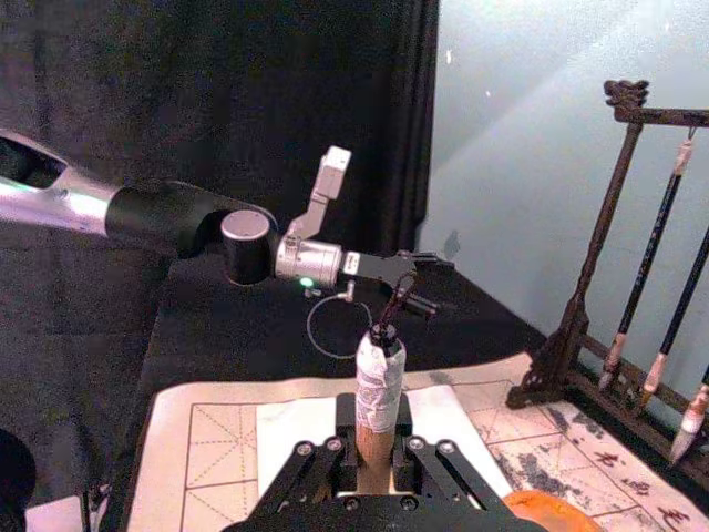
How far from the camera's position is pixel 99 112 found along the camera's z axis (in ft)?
2.839

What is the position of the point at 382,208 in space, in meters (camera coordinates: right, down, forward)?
(0.081, -0.152, 1.156)

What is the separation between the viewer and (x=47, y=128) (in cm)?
84.2

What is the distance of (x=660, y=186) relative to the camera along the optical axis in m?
0.525

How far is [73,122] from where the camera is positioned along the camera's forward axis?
855mm

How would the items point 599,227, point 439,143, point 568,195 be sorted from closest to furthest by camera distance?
point 599,227
point 568,195
point 439,143

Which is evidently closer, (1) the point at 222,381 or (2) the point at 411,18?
(1) the point at 222,381

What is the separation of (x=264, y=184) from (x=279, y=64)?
26.8 centimetres

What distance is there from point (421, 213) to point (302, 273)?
655 millimetres

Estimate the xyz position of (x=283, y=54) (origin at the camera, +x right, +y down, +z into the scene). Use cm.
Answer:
(-15.3, -46.8, 96.0)

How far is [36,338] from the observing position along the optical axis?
92.3 cm

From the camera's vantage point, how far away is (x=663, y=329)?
1.733 ft

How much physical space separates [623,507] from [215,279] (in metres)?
0.698

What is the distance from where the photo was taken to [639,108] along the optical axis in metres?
0.413

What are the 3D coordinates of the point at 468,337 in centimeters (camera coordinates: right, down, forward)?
(18.4, 11.3, 69.3)

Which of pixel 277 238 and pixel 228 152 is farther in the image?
pixel 228 152

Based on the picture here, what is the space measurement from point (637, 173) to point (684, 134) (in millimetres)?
68

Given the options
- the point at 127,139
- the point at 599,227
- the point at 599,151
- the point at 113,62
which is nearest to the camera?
the point at 599,227

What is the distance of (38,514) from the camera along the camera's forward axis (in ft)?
3.369

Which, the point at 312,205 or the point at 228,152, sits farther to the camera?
the point at 228,152

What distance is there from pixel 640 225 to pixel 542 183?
199 millimetres

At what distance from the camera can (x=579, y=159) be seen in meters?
0.646

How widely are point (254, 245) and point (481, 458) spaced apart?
0.344 m
